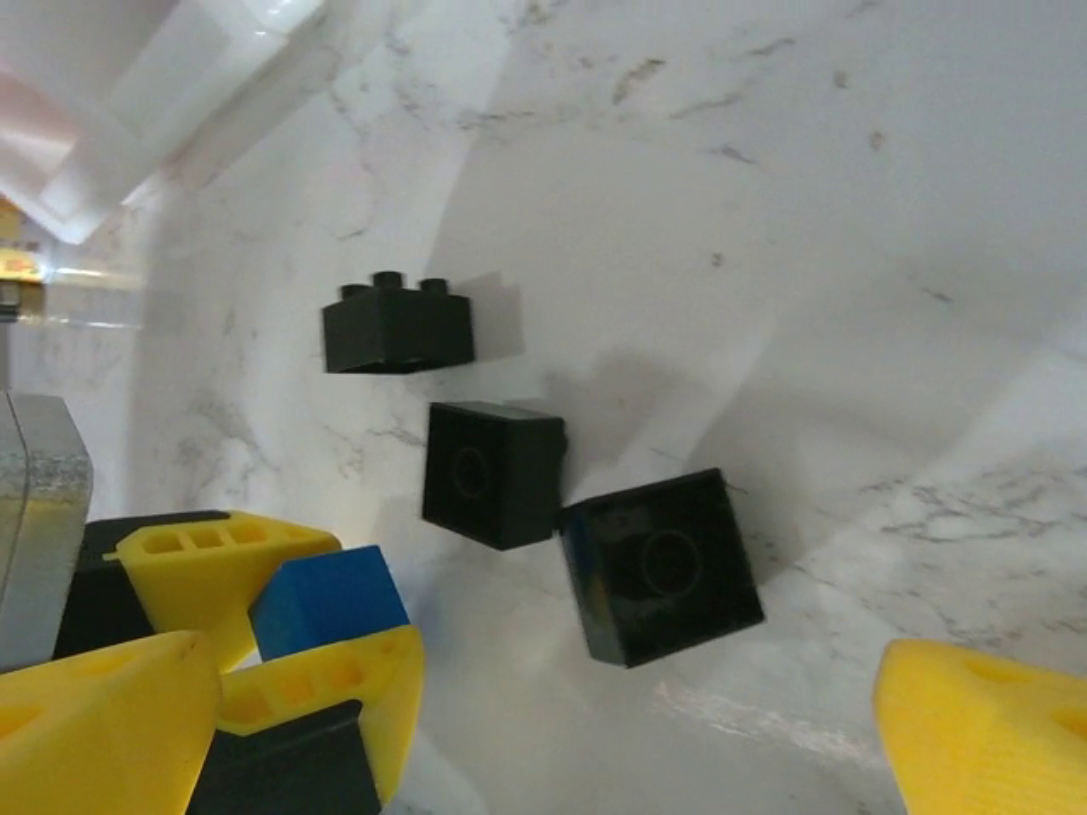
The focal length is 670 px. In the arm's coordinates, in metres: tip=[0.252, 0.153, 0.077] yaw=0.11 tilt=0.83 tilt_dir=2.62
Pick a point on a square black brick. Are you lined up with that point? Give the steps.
Square black brick: pixel (663, 578)
Spot straight below the gripper: (715, 602)
Error right in the picture: about -0.007 m
Error up in the picture: about 0.005 m
Picture right, in the arm's axes = (cos(yaw), sin(yaw)) = (cos(0.11), sin(0.11)) = (0.994, 0.110)
Picture up, in the arm's axes = (-sin(yaw), cos(yaw)) = (-0.110, 0.994)
Move = error right * picture right + error up * picture up = -0.007 * (0.994, 0.110) + 0.005 * (-0.110, 0.994) = (-0.008, 0.004) m
New position = tip + move = (0.252, 0.153) + (-0.008, 0.004) = (0.244, 0.157) m
Distance to move = sqrt((-0.008)^2 + 0.004^2) = 0.009 m
Lined up (within 0.02 m)? 0.009 < 0.02, so yes
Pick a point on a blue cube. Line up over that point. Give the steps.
Blue cube: pixel (326, 598)
Spot straight below the gripper: (715, 602)
Error right in the picture: about -0.109 m
Error up in the picture: about -0.015 m
Picture right, in the arm's axes = (cos(yaw), sin(yaw)) = (cos(0.11), sin(0.11)) = (0.994, 0.110)
Picture up, in the arm's axes = (-sin(yaw), cos(yaw)) = (-0.110, 0.994)
Move = error right * picture right + error up * picture up = -0.109 * (0.994, 0.110) + (-0.015) * (-0.110, 0.994) = (-0.107, -0.027) m
New position = tip + move = (0.252, 0.153) + (-0.107, -0.027) = (0.145, 0.126) m
Distance to move = sqrt((-0.107)^2 + (-0.027)^2) = 0.110 m
Lined up to begin with (within 0.02 m)? 0.110 >= 0.02, so no
